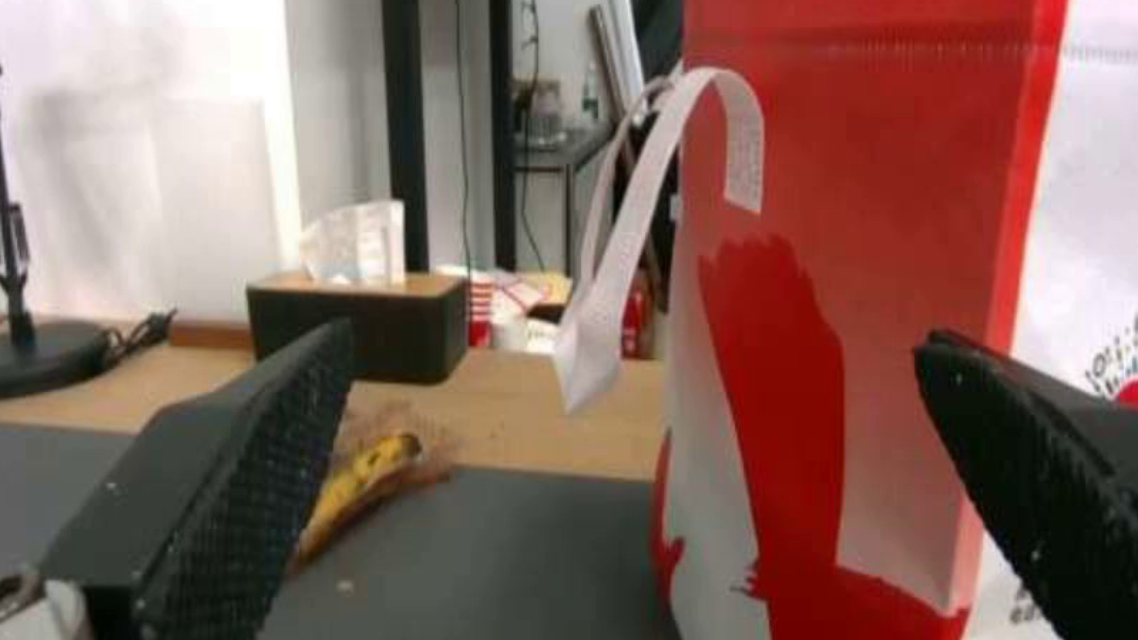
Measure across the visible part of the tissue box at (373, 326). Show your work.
Physical size ≈ 23.8 cm
Edge pixels: (251, 324), (465, 329)
Apparent size = sqrt((465 - 251)^2 + (329 - 324)^2) = 214 px
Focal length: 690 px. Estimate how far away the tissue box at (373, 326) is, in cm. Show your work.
Distance from the camera = focal length * physical size / apparent size = 690 * 23.8 / 214 = 76.7 cm
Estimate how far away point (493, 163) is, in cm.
146.7
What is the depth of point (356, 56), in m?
0.967
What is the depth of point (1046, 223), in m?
0.141
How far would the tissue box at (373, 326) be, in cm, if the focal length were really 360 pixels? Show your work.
Distance from the camera = focal length * physical size / apparent size = 360 * 23.8 / 214 = 40.0 cm
